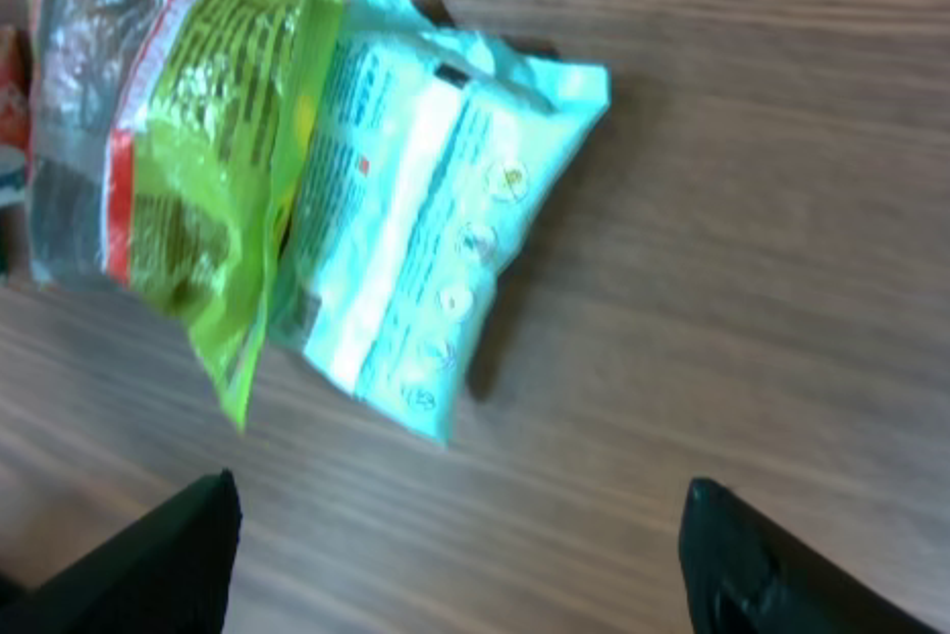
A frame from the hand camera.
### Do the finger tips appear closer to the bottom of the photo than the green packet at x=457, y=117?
Yes.

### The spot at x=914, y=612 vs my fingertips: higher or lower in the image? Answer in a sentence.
The spot at x=914, y=612 is lower in the image.

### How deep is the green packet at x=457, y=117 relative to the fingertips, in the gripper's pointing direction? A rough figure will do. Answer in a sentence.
That'd be 10 cm.

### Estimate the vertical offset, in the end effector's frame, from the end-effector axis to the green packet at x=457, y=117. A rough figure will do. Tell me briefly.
3 cm up in the tool frame.

